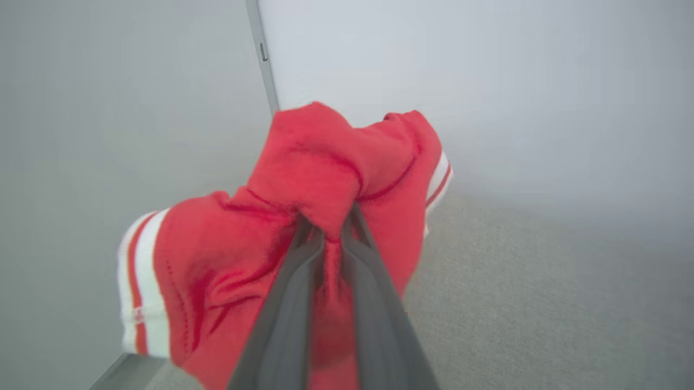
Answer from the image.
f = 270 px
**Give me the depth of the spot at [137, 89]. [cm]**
37.2

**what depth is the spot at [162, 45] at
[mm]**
379

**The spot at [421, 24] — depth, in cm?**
41.4

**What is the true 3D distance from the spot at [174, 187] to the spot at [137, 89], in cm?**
17.4

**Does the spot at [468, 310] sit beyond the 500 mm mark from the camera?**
no

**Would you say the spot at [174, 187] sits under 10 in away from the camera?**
no

